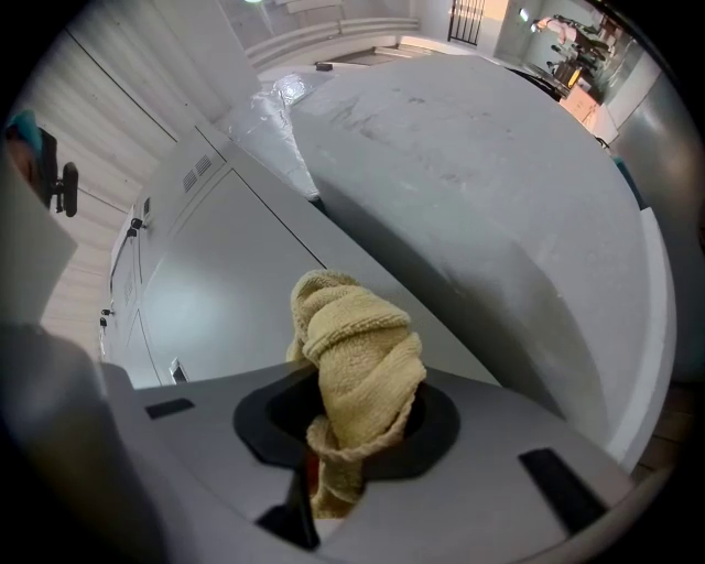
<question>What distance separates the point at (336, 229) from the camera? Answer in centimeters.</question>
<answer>around 13.6 centimeters</answer>
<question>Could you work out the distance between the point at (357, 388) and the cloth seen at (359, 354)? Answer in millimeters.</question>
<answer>around 16 millimeters</answer>
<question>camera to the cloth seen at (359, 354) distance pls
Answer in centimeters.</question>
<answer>around 7.3 centimeters</answer>
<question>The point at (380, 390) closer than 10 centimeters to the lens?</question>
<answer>yep</answer>
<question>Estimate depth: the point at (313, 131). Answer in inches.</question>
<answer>around 4.3 inches</answer>
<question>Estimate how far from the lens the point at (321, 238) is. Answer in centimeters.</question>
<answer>around 13.7 centimeters</answer>
